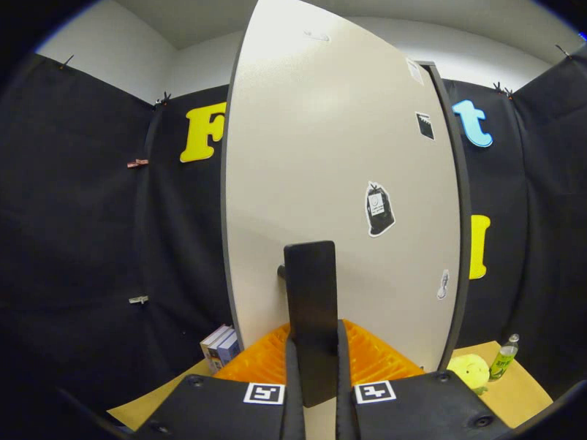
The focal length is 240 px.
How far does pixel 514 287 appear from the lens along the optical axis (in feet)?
2.286

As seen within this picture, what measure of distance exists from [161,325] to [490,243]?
154.2 cm

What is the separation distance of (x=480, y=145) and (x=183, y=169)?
1309 mm

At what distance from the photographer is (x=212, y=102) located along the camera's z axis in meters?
0.987

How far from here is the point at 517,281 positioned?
691 mm

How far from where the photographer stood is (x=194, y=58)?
42.49 inches

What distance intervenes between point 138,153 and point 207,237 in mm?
626

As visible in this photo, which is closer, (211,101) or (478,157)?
(478,157)

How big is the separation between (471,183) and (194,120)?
1.275 meters

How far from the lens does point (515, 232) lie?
70.0 cm

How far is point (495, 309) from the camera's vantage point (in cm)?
72.8

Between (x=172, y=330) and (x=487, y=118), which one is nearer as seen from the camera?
(x=487, y=118)

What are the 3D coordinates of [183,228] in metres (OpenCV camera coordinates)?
(-0.475, 0.041, 0.961)

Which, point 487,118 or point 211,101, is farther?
point 211,101

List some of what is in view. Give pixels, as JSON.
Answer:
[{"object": "shoe cabinet door", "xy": [322, 167]}]

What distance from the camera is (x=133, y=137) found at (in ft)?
3.064

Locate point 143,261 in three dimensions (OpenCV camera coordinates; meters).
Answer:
(-0.710, 0.218, 0.956)

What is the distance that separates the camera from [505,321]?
70.3 centimetres
